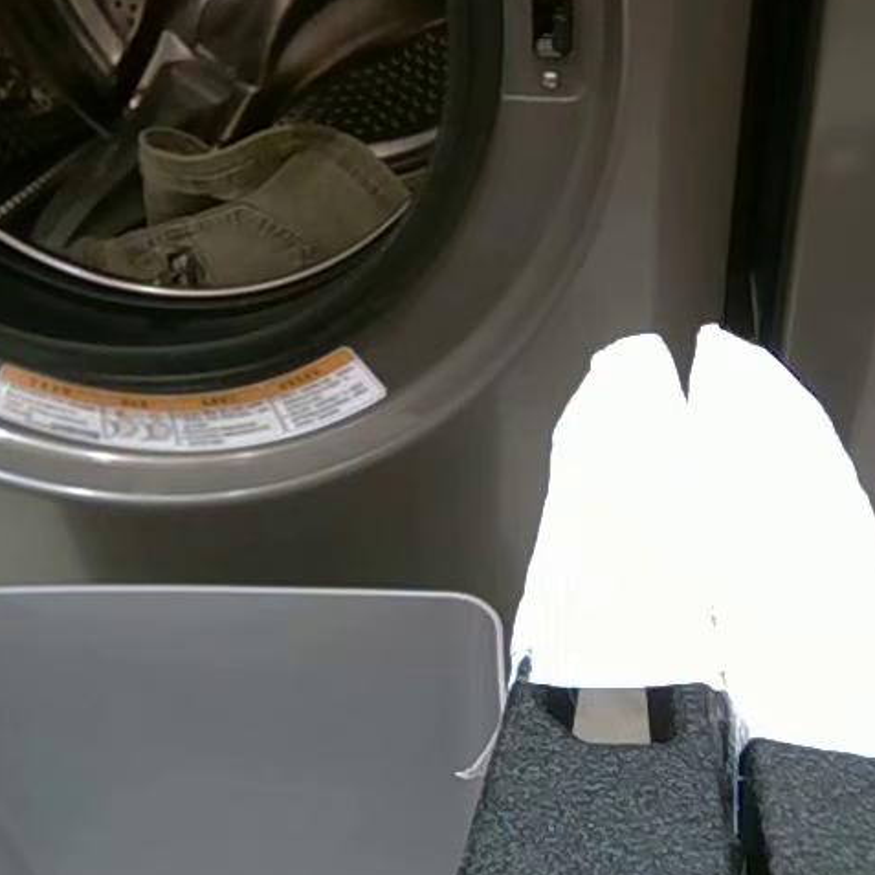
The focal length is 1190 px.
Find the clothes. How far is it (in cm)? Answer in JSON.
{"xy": [259, 197], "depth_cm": 81.0}
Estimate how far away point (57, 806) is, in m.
0.77
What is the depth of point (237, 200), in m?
0.81
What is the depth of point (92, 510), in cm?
75.1
